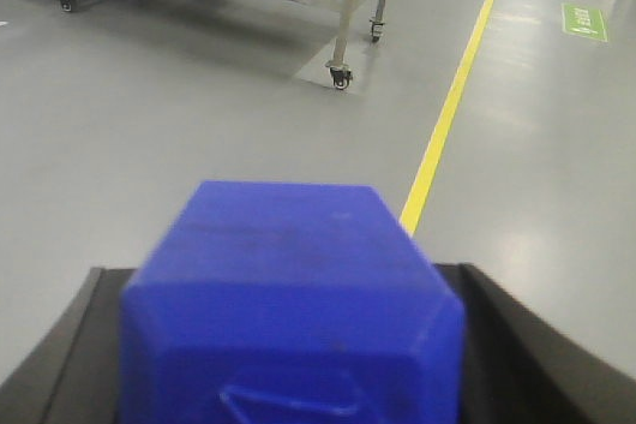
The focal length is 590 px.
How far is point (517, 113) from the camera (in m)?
2.470
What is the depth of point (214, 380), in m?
0.070
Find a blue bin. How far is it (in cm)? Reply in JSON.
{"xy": [288, 320], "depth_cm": 7.4}
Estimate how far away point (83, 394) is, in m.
0.081
